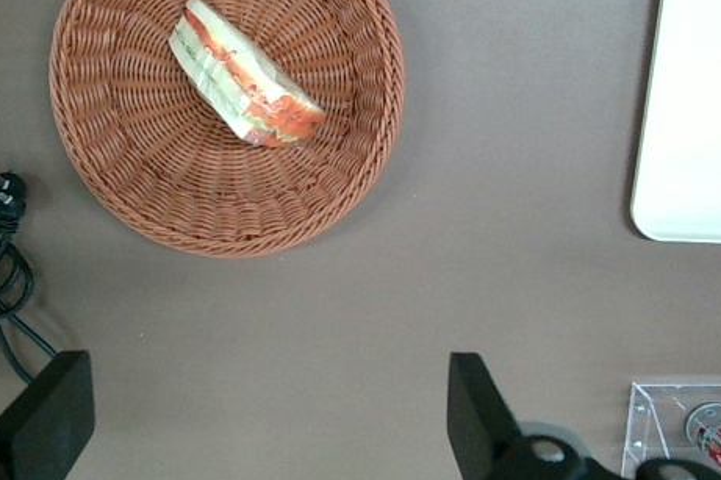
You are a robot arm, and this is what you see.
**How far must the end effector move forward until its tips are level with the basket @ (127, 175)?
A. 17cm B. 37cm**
B

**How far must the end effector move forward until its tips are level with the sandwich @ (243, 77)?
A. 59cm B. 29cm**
B

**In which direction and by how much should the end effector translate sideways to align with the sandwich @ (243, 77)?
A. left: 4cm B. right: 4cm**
A

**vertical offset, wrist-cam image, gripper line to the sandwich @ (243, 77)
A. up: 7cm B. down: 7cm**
A

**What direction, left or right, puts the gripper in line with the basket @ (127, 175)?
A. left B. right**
A

